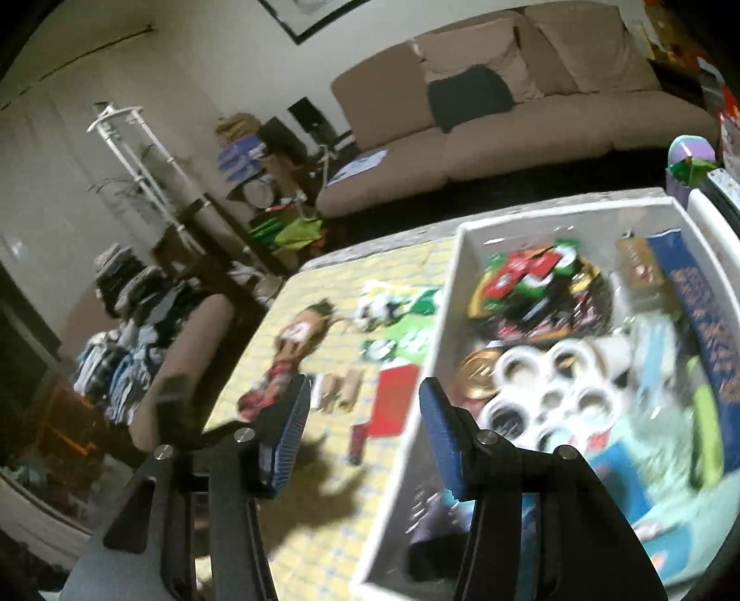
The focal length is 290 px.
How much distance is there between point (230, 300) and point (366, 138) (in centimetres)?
114.8

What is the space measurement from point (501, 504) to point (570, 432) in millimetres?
155

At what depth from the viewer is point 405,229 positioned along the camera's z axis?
1151mm

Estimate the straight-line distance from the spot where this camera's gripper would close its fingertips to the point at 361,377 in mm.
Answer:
275

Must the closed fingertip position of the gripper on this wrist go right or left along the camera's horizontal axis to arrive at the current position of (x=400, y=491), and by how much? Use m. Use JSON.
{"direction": "right", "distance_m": 0.026}

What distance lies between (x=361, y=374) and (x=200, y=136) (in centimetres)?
213.7

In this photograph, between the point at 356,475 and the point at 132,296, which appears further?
the point at 132,296

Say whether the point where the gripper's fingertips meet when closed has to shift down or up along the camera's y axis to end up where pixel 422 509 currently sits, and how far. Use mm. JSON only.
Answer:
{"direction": "down", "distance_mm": 127}

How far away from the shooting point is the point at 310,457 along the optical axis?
349mm

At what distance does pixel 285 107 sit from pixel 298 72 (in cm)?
28.9

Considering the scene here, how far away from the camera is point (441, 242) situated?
1.691 ft

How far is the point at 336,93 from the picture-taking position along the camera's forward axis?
4.329ft

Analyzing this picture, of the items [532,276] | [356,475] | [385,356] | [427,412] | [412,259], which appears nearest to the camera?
[427,412]

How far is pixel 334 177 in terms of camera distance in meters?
1.297

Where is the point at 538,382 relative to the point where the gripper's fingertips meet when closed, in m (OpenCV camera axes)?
(0.137, 0.023, 0.058)

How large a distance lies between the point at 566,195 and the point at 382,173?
2.327 feet

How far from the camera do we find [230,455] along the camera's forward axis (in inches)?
2.71

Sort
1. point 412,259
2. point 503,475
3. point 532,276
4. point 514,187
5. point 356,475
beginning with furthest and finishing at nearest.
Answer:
1. point 514,187
2. point 412,259
3. point 356,475
4. point 532,276
5. point 503,475

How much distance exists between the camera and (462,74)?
890 millimetres

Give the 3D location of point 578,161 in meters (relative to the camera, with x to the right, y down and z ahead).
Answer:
(0.697, -0.471, 0.631)

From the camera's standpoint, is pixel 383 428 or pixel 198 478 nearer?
pixel 198 478

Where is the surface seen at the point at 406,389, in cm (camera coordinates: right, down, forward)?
(5.4, 10.3, 34.0)

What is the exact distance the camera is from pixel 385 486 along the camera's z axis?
0.271 m

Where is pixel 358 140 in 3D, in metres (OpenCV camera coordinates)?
(-0.025, -0.970, 1.460)

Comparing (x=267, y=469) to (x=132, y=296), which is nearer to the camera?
(x=267, y=469)

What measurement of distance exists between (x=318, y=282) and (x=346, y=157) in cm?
111.3

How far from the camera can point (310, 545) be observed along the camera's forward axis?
24.9cm
